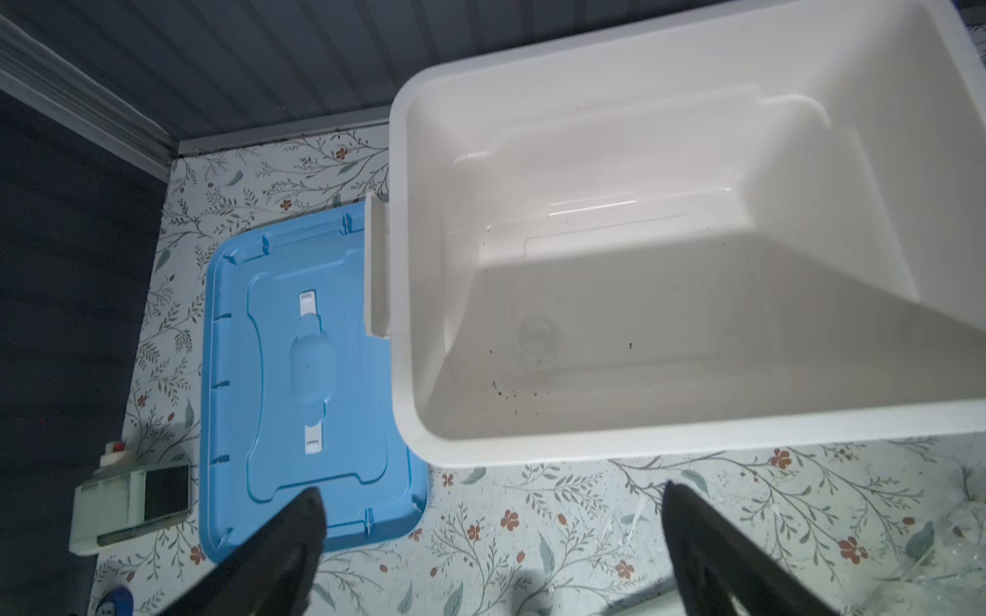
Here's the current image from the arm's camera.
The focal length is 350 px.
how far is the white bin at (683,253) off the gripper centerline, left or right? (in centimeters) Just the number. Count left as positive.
-19.6
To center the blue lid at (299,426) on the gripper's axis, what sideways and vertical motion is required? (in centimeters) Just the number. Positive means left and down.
20.2, 18.2
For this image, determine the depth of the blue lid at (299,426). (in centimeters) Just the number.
36.7
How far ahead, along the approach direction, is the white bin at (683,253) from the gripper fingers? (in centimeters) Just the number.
27.3
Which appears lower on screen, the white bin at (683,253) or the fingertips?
the fingertips
